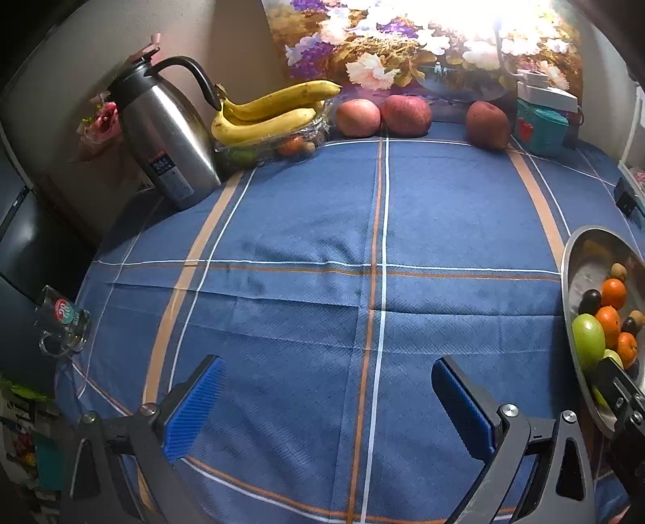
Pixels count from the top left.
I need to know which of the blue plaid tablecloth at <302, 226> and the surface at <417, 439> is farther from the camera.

blue plaid tablecloth at <302, 226>

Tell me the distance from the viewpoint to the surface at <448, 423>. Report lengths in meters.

0.140

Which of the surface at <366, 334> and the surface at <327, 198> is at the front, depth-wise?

surface at <366, 334>

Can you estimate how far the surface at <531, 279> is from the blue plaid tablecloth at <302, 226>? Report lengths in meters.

0.241

